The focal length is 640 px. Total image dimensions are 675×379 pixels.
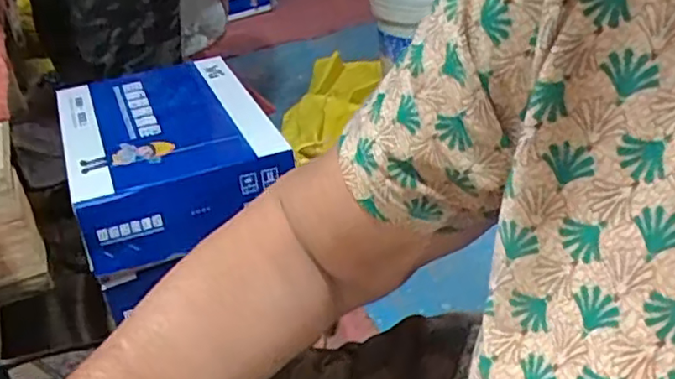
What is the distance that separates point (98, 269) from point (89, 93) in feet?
1.111

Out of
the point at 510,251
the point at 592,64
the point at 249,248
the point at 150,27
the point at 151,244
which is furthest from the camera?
the point at 150,27

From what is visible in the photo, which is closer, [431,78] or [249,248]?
[431,78]

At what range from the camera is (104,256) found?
823 mm

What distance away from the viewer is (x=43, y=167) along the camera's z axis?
1.681 metres

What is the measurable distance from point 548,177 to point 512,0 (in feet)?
0.231

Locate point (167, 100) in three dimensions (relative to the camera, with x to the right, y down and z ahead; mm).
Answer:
(-277, -146, 1040)

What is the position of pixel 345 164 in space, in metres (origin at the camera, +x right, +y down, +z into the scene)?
(0.004, -0.013, 0.333)

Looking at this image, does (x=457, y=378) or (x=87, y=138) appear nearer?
(x=457, y=378)

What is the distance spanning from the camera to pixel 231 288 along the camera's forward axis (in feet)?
1.142

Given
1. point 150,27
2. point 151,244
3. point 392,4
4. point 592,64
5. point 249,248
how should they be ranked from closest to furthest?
1. point 592,64
2. point 249,248
3. point 151,244
4. point 150,27
5. point 392,4

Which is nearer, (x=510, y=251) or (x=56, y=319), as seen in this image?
(x=510, y=251)

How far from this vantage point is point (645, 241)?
0.745ft

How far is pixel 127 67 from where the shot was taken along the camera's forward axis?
3.935 feet

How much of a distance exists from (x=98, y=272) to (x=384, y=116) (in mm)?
636

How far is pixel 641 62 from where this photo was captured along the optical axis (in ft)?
0.729

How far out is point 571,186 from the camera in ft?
0.801

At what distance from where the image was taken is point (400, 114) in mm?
301

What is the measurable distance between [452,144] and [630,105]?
0.258 ft

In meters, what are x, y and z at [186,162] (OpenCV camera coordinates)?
(-0.202, -0.037, 0.857)

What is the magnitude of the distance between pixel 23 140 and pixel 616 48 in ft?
6.043

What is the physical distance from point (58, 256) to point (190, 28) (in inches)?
28.27

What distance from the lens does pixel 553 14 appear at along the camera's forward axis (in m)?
0.224
